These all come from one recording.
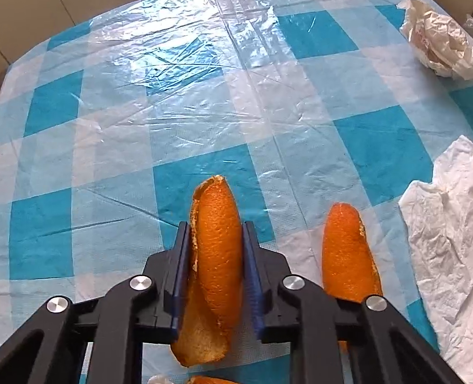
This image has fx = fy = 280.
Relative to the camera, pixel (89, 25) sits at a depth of 8.6 inches.
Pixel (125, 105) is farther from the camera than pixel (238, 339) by 2.2 inches.
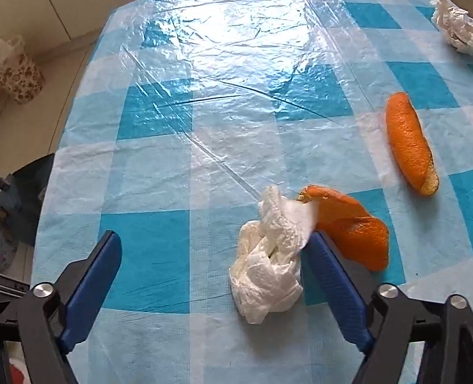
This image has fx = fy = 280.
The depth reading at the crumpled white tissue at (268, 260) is 4.6 inches.
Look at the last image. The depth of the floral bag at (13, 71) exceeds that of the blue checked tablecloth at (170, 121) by 22.9 inches.
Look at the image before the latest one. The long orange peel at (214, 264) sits 4.2 inches from the camera.
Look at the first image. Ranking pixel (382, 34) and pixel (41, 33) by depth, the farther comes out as pixel (41, 33).
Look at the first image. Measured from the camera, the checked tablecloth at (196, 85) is 6.8 inches away.
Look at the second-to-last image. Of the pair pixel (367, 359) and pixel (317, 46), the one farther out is pixel (317, 46).
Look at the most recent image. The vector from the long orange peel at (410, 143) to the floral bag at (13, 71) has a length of 49.6 inches.
